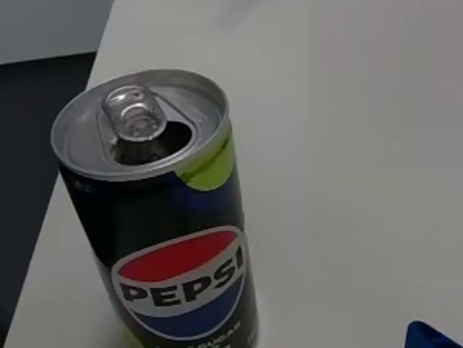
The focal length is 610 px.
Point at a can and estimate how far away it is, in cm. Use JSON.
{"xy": [159, 230], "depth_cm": 16.8}
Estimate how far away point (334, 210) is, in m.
0.275
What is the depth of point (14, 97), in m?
1.943
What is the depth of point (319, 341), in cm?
22.4
